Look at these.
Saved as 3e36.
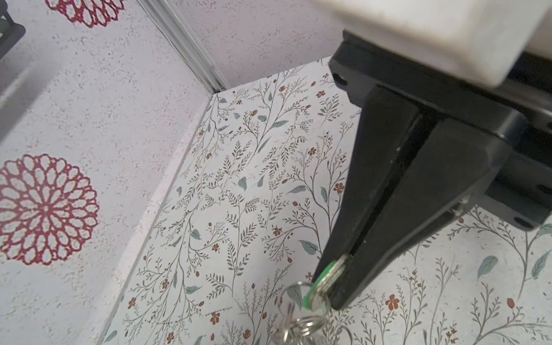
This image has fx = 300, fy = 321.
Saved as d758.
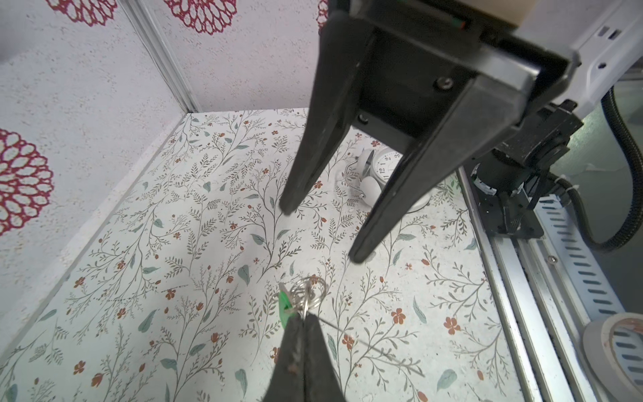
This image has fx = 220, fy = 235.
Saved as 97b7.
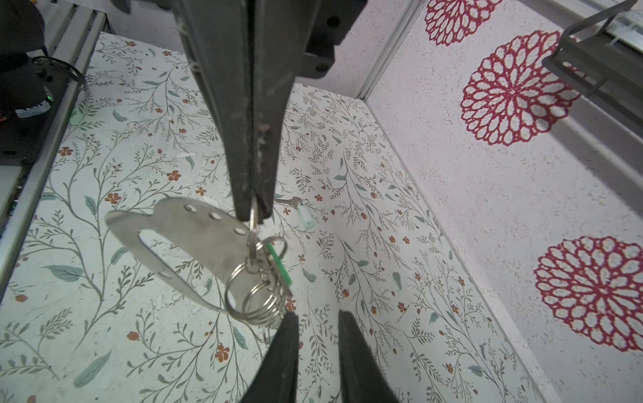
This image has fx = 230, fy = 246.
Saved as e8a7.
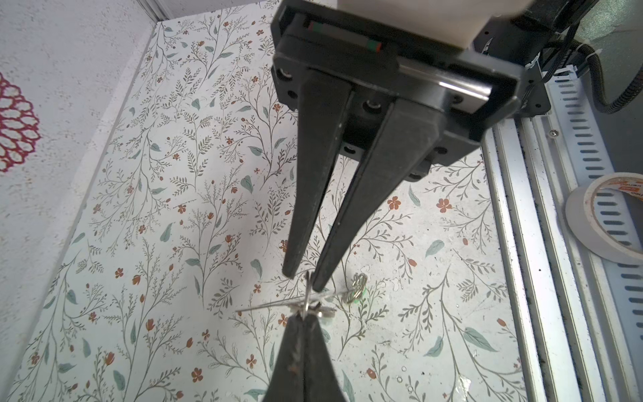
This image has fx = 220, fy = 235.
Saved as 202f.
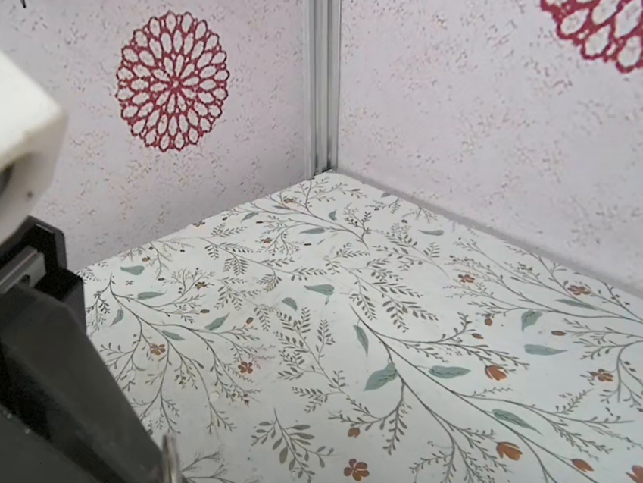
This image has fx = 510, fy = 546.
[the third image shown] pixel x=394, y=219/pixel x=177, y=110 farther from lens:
pixel x=394, y=219
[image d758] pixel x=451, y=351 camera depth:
270 mm
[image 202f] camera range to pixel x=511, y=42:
611 mm
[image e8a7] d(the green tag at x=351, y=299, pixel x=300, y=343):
240 mm
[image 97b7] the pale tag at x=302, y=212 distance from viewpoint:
411 mm
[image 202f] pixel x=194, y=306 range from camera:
527 mm
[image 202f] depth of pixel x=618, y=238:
597 mm
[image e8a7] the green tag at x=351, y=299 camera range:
292 mm
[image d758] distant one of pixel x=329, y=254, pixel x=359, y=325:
pixel x=329, y=254
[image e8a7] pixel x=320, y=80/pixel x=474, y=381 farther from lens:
pixel x=474, y=381
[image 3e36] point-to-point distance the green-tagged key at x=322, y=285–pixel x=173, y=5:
752 mm
